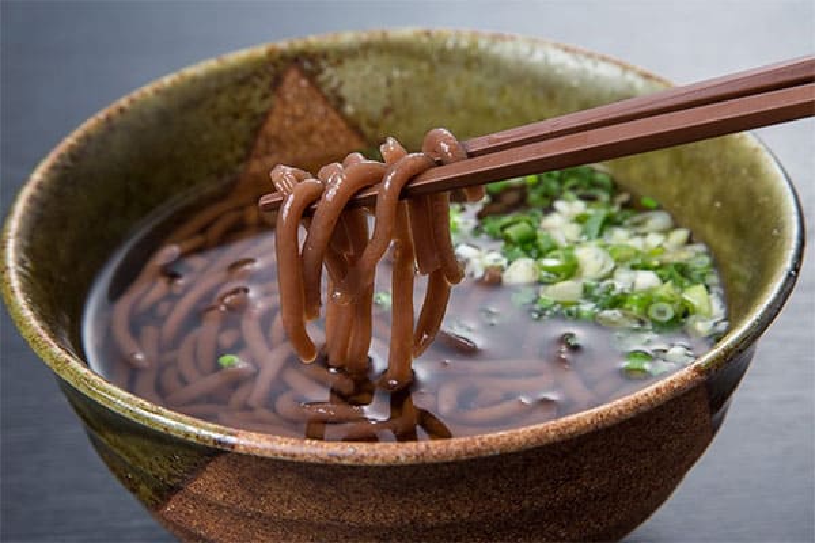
| range to the wooden chopstick at column 654, row 103 | 36 centimeters |
